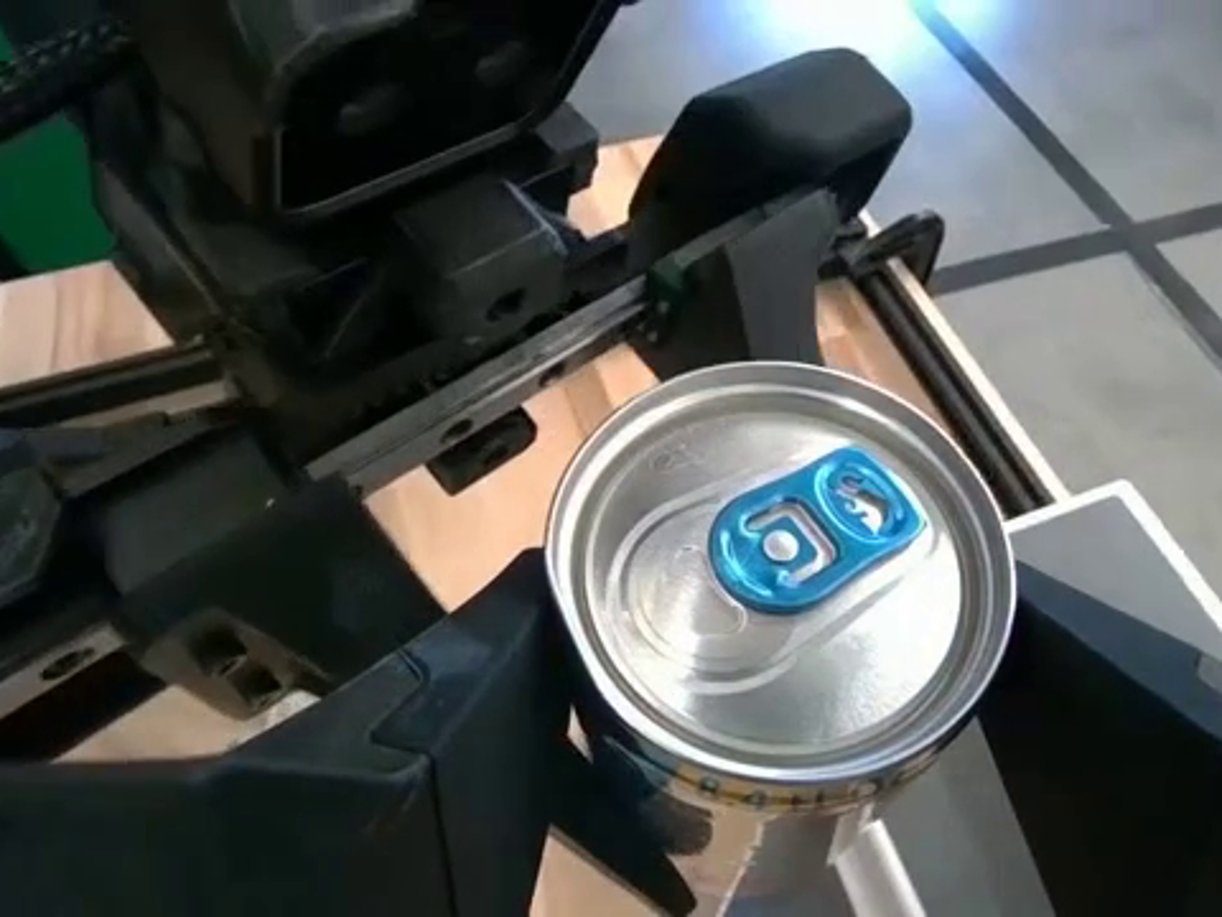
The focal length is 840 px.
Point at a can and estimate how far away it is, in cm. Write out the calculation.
Pixel: (780, 569)
Edge pixels: (632, 403), (906, 780)
Apparent span = sqrt((906 - 632)**2 + (780 - 403)**2) = 466 px
Real span ~ 5.2 cm
Depth = focal length * real span / apparent span = 840 * 5.2 / 466 = 9.4 cm
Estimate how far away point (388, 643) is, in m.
0.110
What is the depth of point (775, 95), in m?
0.152
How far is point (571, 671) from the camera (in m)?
0.091
